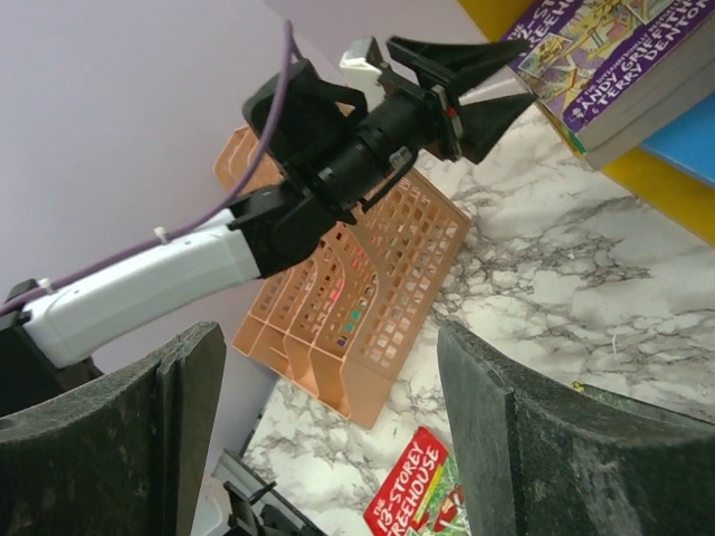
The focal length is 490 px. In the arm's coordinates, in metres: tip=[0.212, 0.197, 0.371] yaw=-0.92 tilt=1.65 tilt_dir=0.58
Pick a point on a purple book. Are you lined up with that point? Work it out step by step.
Purple book: at (601, 39)
Where the gripper would land if lowered straight down: below the picture
Offset right in the picture ~ 0.137 m
Offset up in the picture ~ 0.307 m
Picture right, in the arm's axes = (cos(yaw), sin(yaw)) = (cos(-0.92), sin(-0.92)) = (0.606, -0.796)
Picture up, in the arm's axes = (-sin(yaw), cos(yaw)) = (0.796, 0.606)
Move = offset right * picture right + offset up * picture up = 0.137 * (0.606, -0.796) + 0.307 * (0.796, 0.606) = (0.327, 0.077) m
New position = tip + move = (0.212, 0.197) + (0.327, 0.077) = (0.539, 0.274) m
Length of the move = sqrt(0.327**2 + 0.077**2) = 0.336 m
Lined up (within 0.02 m)? 0.336 >= 0.02, so no
